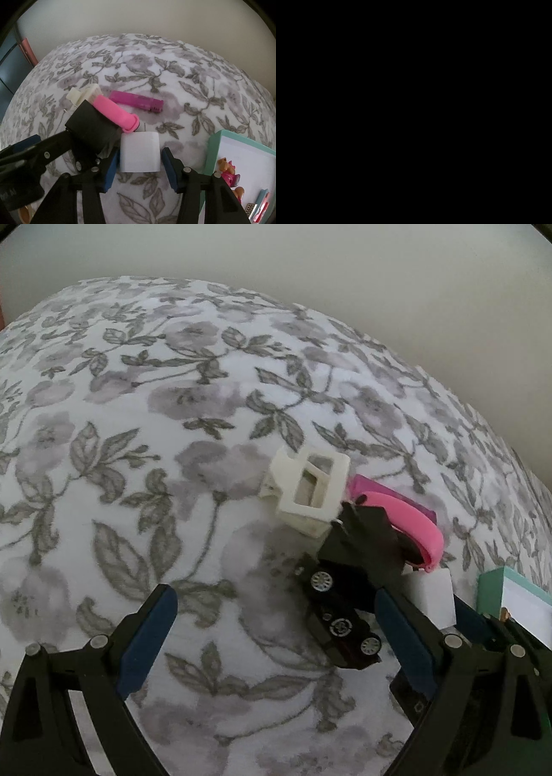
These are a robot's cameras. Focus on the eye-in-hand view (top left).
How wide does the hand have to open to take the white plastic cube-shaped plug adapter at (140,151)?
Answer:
41 millimeters
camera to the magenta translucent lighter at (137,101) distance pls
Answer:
150 millimeters
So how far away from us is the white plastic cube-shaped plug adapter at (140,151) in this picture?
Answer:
102 millimeters
